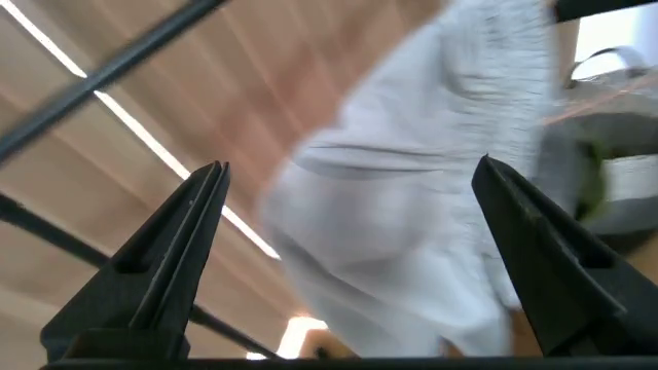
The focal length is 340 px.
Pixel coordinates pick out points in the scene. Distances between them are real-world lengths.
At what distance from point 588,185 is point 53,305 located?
1.203 meters

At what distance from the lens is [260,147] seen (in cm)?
78.5

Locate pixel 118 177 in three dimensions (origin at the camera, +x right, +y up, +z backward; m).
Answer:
(-0.403, 0.014, -0.648)

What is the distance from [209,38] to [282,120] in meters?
0.233

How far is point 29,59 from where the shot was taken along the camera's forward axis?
0.499 m

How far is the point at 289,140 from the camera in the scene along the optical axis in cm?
81.5

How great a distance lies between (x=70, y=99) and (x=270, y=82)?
0.446 meters

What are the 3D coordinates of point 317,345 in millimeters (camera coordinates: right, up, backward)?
(-25, -564, -1153)

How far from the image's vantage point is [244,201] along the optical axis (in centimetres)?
83.5

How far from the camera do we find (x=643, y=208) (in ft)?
2.461

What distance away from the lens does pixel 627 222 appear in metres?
0.803

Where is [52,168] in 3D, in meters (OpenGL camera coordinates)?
(-0.475, 0.029, -0.576)

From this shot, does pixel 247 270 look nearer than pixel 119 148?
No

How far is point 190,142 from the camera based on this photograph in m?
0.686

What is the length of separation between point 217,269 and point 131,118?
46.1 cm

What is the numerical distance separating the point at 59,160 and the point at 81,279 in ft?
0.928

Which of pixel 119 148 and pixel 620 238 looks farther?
pixel 620 238

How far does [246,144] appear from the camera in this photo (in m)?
0.761

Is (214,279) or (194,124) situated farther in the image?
(214,279)

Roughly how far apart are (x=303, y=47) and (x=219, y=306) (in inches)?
29.28

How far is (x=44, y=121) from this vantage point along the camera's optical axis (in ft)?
0.991
